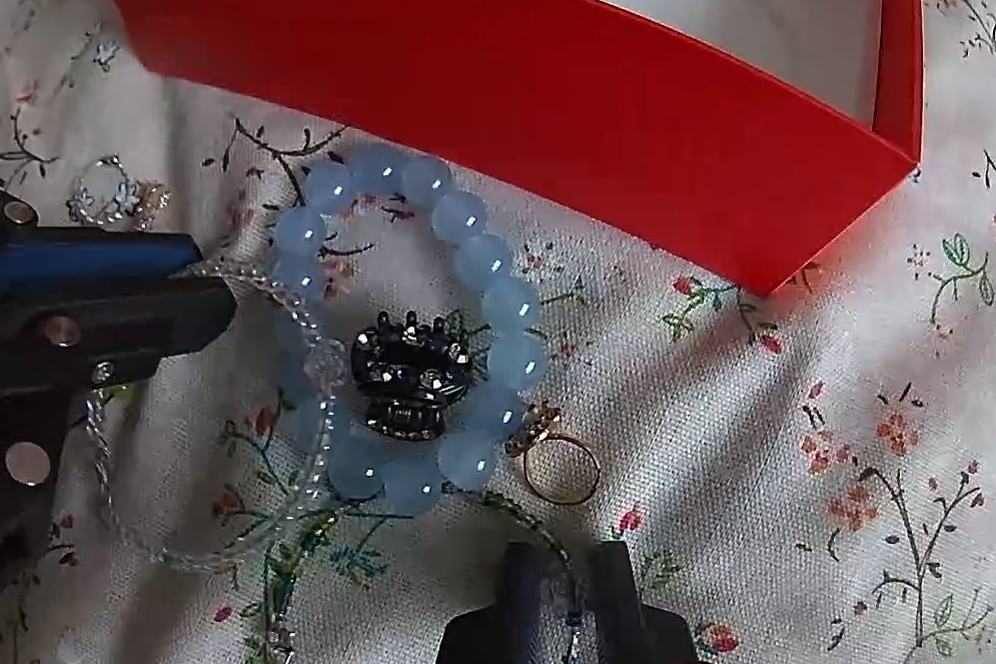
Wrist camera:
1. How much jaw opening does the black charm seen at column 412, row 369 require?
24 millimeters
2. In the actual world, the red box seen at column 513, row 75 is how far from the black charm seen at column 412, row 369?
59 millimeters or so.
